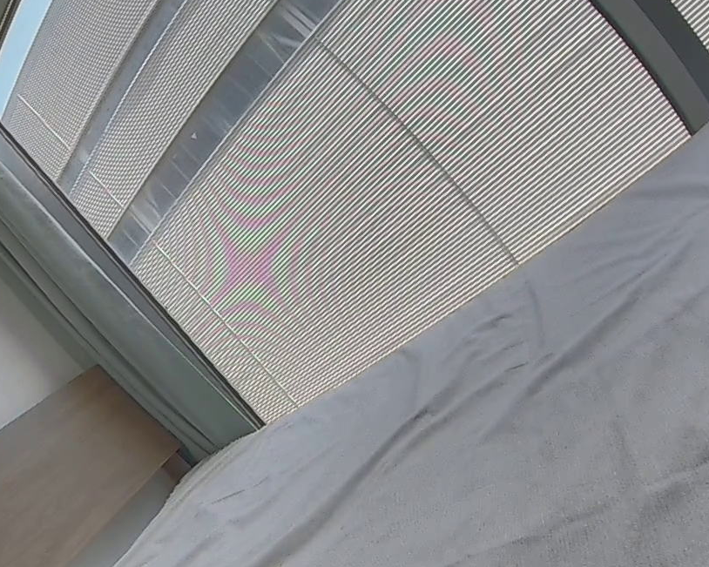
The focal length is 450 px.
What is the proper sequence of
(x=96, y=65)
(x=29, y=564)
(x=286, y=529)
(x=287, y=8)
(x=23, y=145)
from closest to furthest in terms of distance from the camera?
1. (x=286, y=529)
2. (x=29, y=564)
3. (x=287, y=8)
4. (x=96, y=65)
5. (x=23, y=145)

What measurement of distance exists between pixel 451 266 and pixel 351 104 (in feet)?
1.436

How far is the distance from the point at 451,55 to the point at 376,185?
33.8 centimetres

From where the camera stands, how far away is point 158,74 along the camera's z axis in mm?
1142

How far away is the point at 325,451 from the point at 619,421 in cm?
50.2

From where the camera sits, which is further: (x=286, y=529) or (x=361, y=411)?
(x=361, y=411)

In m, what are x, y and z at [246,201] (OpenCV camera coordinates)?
(-0.278, -0.222, 1.184)

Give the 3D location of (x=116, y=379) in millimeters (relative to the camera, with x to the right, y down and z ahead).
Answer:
(-732, 287, 1244)

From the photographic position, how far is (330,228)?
115.2 centimetres

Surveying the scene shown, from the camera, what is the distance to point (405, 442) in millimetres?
582

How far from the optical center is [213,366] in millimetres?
1315

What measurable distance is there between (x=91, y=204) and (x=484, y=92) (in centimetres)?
118.1

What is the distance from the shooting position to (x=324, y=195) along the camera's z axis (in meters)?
1.136

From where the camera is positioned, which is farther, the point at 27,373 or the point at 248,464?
the point at 27,373

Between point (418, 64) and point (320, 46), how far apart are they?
0.753 feet

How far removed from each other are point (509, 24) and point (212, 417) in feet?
4.089

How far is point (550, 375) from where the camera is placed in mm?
495

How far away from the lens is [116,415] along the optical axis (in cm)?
120.0

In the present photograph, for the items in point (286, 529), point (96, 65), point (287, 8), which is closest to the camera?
point (286, 529)

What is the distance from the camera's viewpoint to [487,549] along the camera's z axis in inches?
12.70

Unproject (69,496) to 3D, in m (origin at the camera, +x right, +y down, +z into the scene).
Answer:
(-0.720, 0.546, 0.919)

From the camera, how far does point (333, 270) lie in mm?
1178

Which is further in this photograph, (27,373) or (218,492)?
(27,373)
